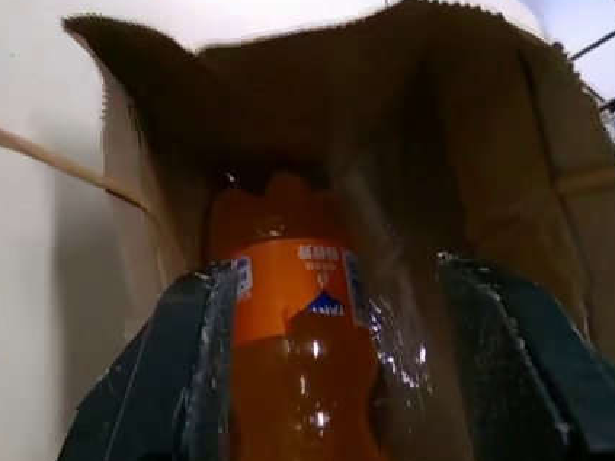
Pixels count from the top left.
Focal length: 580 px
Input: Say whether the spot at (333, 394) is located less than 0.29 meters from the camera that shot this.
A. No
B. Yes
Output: B. Yes
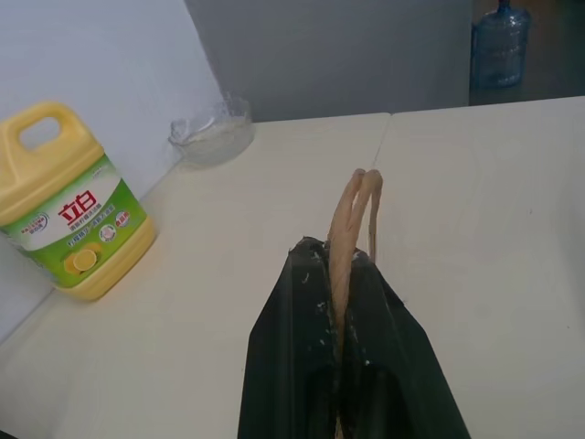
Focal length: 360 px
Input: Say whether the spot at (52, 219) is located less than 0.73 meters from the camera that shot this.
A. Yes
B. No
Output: A. Yes
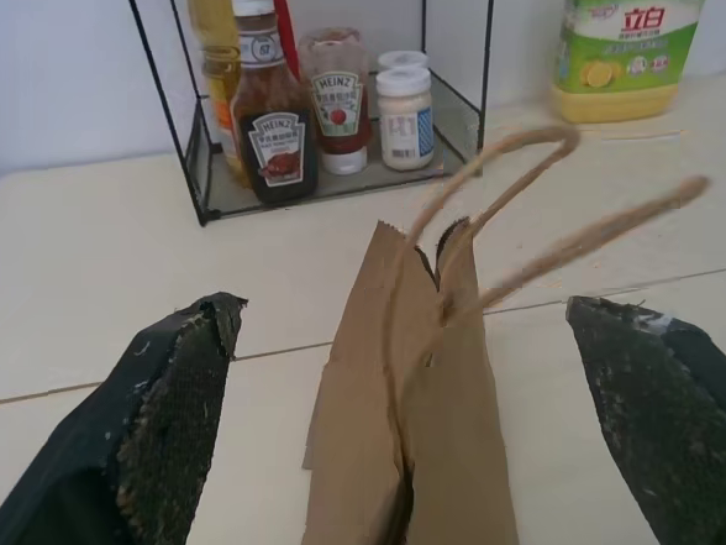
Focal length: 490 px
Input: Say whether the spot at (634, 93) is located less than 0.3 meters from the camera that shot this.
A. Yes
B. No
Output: B. No
